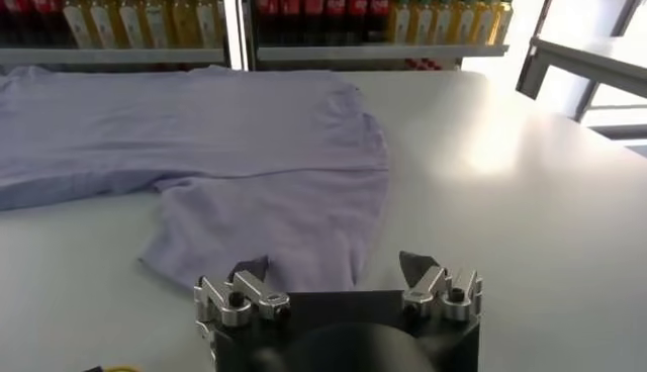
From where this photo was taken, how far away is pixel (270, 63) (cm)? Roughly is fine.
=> Pixel (270, 63) sits about 126 cm away.
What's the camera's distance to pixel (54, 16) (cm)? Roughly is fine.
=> Roughly 95 cm from the viewpoint.
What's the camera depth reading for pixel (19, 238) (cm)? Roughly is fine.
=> About 25 cm from the camera.
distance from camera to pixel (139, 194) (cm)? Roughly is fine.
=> Estimated at 30 cm.
